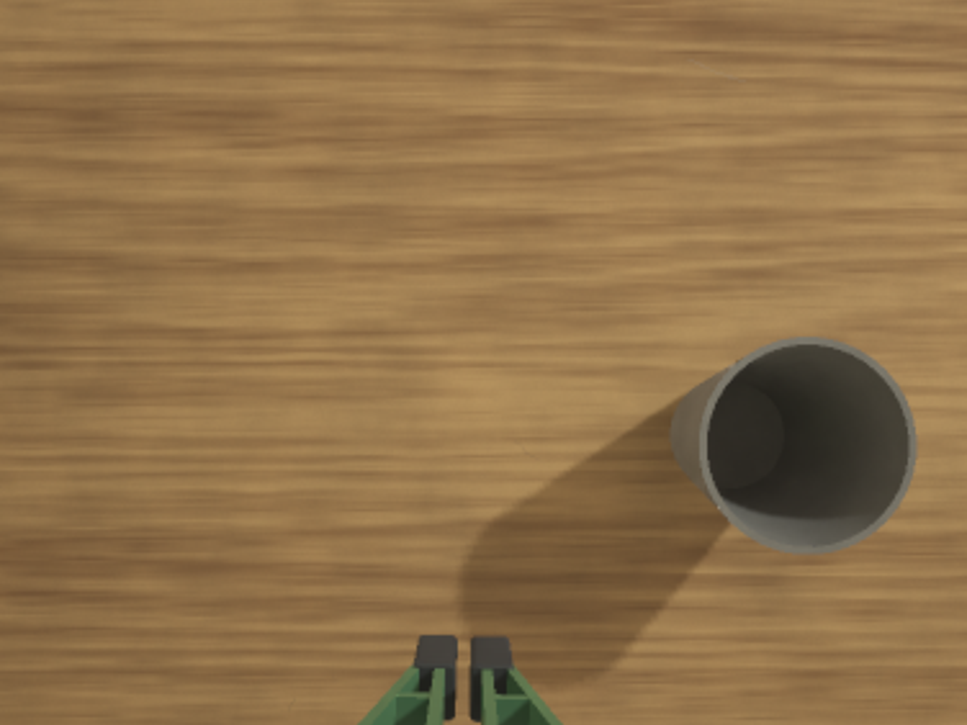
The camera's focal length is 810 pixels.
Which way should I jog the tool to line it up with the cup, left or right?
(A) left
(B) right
(B) right

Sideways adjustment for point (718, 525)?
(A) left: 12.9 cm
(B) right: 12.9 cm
(B) right: 12.9 cm

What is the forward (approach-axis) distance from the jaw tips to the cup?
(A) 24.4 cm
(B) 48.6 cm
(A) 24.4 cm

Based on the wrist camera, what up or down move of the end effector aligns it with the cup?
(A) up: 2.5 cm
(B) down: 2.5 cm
(A) up: 2.5 cm

